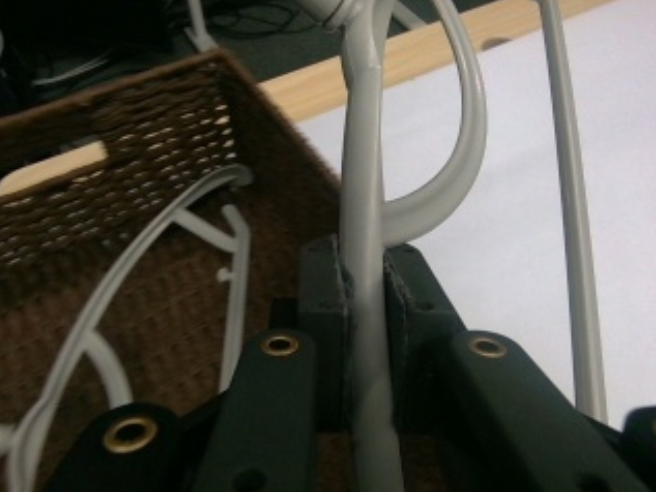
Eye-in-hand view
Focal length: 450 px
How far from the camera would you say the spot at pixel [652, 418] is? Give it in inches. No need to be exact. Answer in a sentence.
The distance from the camera to the spot at pixel [652, 418] is 2 inches.
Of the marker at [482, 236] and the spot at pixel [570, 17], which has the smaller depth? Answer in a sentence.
I can't see the marker here.
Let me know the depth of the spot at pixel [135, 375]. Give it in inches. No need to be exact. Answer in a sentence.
In camera coordinates, the spot at pixel [135, 375] has a depth of 11 inches.
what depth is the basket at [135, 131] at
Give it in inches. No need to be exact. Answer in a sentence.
Along the camera's viewing axis, the basket at [135, 131] is 11 inches out.
